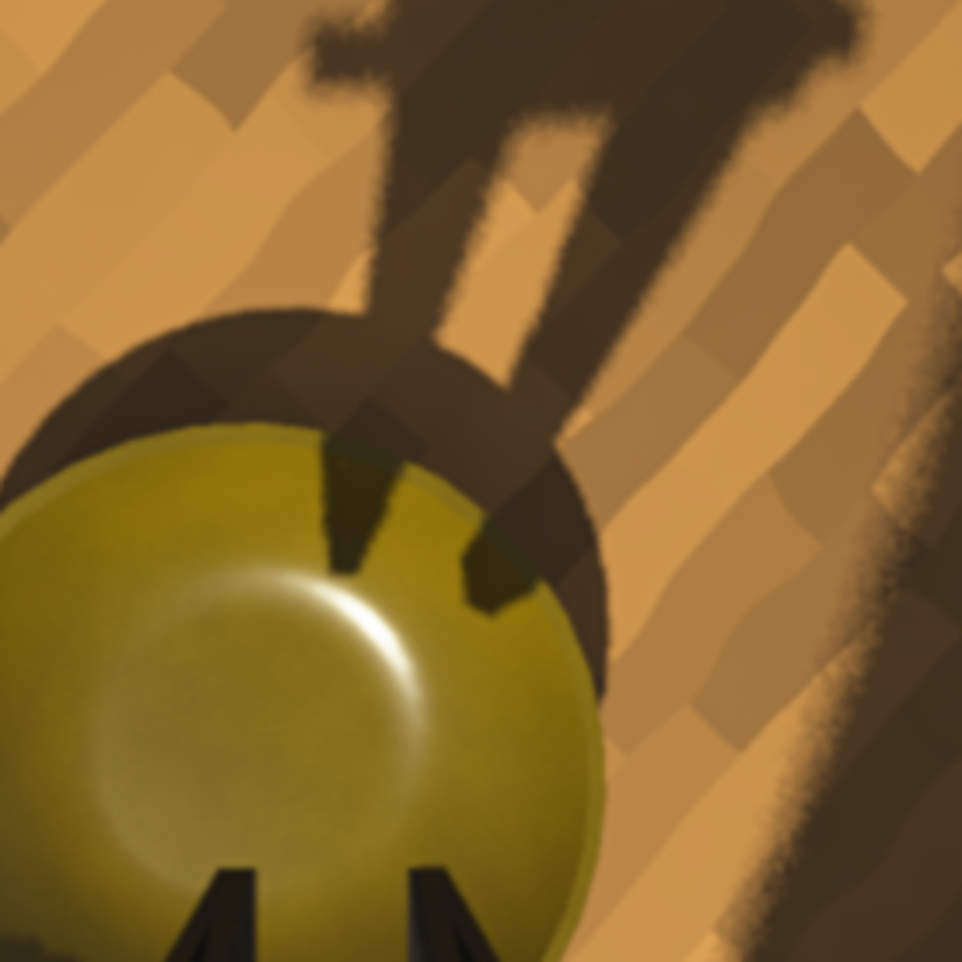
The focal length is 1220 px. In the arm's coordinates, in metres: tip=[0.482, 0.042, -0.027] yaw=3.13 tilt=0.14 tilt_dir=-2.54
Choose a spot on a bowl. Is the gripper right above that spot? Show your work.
Bowl: at (225, 729)
Going straight down, the gripper lands at: (290, 778)
Error right in the picture ≈ -0.012 m
Error up in the picture ≈ 0.010 m
Picture right, in the arm's axes = (cos(yaw), sin(yaw)) = (cos(3.13), sin(3.13)) = (-1.000, 0.012)
Picture up, in the arm's axes = (-sin(yaw), cos(yaw)) = (-0.012, -1.000)
Move = error right × picture right + error up × picture up = -0.012 × (-1.000, 0.012) + 0.010 × (-0.012, -1.000) = (0.012, -0.010) m
Target = tip + move = (0.482, 0.042) + (0.012, -0.010) = (0.494, 0.032) m
Distance to move = √(0.012² + (-0.010)²) = 0.016 m
Lined up (within 0.02 m)? 0.016 < 0.02, so yes
